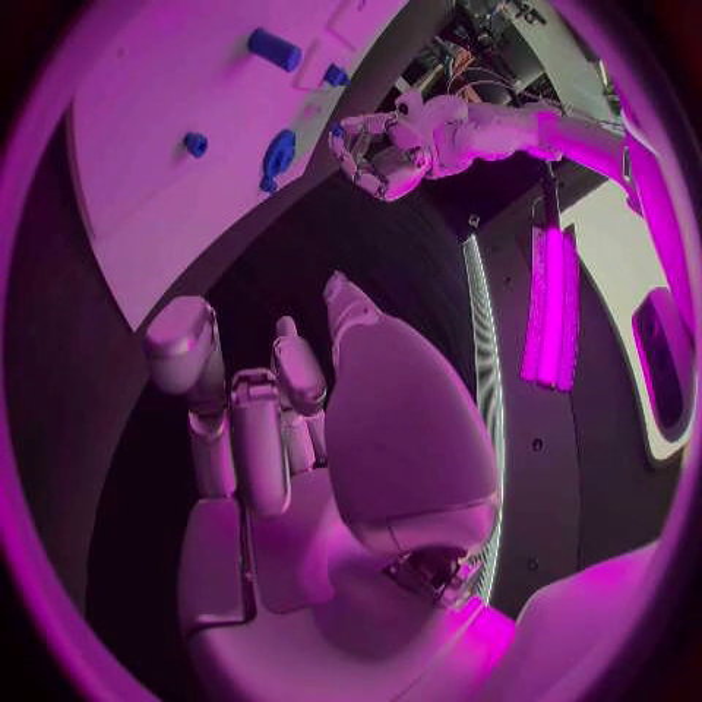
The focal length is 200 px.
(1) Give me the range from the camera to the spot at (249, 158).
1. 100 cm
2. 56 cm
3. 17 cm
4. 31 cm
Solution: 3
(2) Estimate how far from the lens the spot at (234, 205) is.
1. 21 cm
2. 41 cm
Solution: 1
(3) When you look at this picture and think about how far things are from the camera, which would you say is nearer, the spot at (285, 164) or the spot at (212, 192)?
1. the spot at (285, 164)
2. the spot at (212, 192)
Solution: 2
